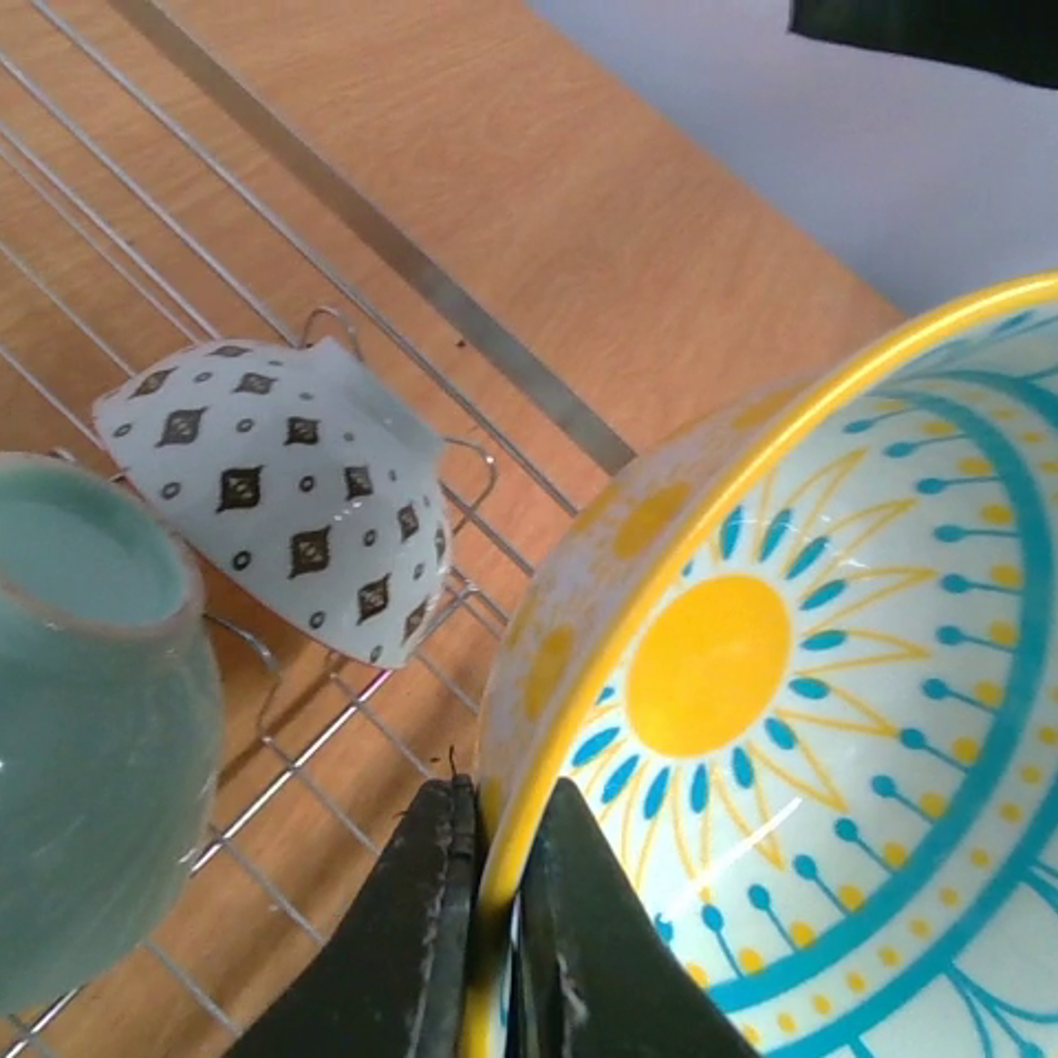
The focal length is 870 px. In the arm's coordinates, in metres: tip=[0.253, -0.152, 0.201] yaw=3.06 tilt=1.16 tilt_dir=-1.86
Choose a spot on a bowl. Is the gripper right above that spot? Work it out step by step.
Bowl: pixel (858, 666)
Going straight down, the gripper lands at: (194, 1032)
Gap right in the picture ≈ 0.082 m
Gap up in the picture ≈ 0.047 m
Picture right, in the arm's axes = (cos(yaw), sin(yaw)) = (cos(3.06), sin(3.06)) = (-0.997, 0.082)
Picture up, in the arm's axes = (-sin(yaw), cos(yaw)) = (-0.082, -0.997)
Move = gap right × picture right + gap up × picture up = 0.082 × (-0.997, 0.082) + 0.047 × (-0.082, -0.997) = (-0.086, -0.040) m
Goal = tip + move = (0.253, -0.152) + (-0.086, -0.040) = (0.167, -0.192) m
Length of the move = √((-0.086)² + (-0.040)²) = 0.095 m
Lined up (within 0.02 m)? 0.095 ≥ 0.02, so no
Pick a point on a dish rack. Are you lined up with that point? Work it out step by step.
Dish rack: pixel (25, 219)
Going straight down, the gripper lands at: (194, 1032)
Gap right in the picture ≈ -0.135 m
Gap up in the picture ≈ 0.283 m
Picture right, in the arm's axes = (cos(yaw), sin(yaw)) = (cos(3.06), sin(3.06)) = (-0.997, 0.082)
Picture up, in the arm's axes = (-sin(yaw), cos(yaw)) = (-0.082, -0.997)
Move = gap right × picture right + gap up × picture up = -0.135 × (-0.997, 0.082) + 0.283 × (-0.082, -0.997) = (0.111, -0.293) m
Goal = tip + move = (0.253, -0.152) + (0.111, -0.293) = (0.364, -0.445) m
Length of the move = √(0.111² + (-0.293)²) = 0.313 m
Lined up (within 0.02 m)? 0.313 ≥ 0.02, so no
